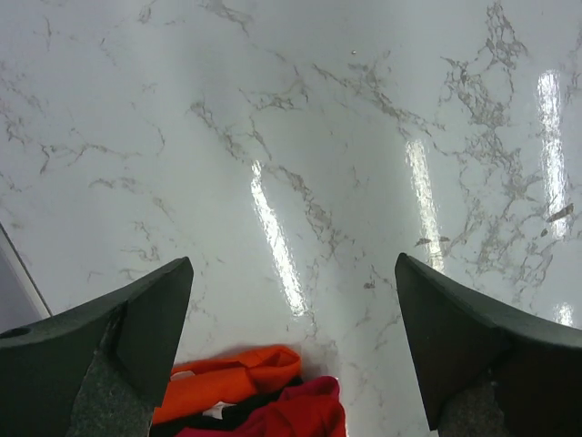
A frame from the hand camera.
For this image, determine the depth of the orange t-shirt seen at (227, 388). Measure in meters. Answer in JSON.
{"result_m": 0.326}

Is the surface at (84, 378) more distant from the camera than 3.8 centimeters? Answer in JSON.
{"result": true}

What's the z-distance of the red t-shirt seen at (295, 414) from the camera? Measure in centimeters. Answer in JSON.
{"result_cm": 30.0}

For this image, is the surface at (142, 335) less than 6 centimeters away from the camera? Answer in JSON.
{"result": false}

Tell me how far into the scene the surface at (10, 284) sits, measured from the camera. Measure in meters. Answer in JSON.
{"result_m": 0.317}

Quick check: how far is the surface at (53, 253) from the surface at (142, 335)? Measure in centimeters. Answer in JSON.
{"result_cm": 26.8}

